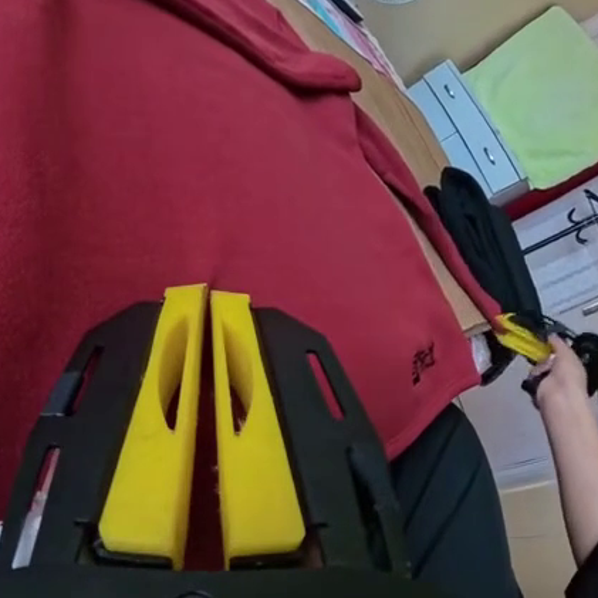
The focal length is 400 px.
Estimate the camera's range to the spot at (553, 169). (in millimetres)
~2200 millimetres
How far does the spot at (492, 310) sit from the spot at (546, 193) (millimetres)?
~2184 millimetres
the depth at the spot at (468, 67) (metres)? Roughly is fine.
~2.53 metres
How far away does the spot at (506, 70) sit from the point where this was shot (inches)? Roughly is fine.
~90 inches
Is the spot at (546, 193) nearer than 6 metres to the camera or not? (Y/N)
Y
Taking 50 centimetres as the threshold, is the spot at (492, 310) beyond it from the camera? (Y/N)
Y
